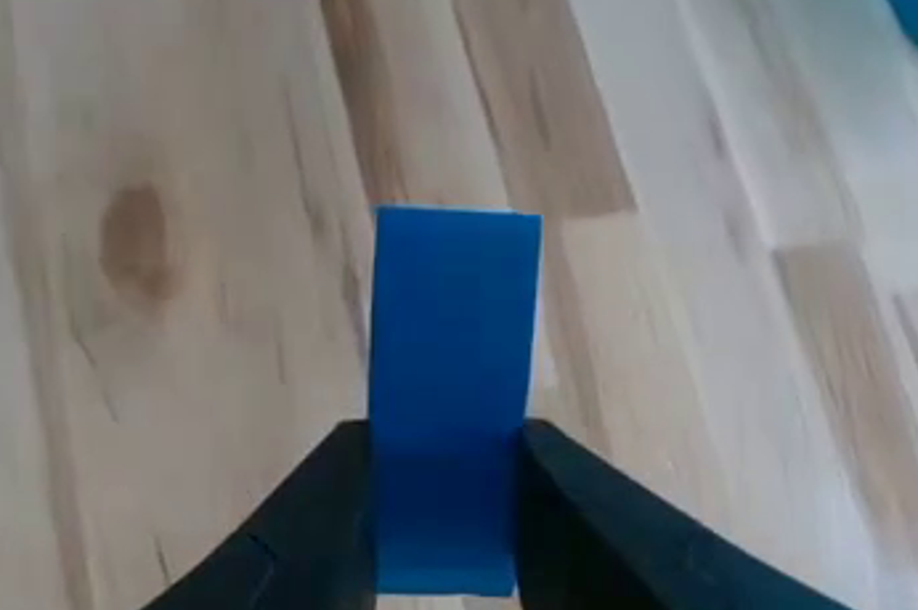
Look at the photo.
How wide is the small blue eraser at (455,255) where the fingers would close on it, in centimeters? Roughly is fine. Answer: Just about 2 centimeters.
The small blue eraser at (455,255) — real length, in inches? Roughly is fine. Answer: About 2 inches, I think.
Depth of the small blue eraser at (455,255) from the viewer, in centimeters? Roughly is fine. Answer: 10 centimeters from the camera.
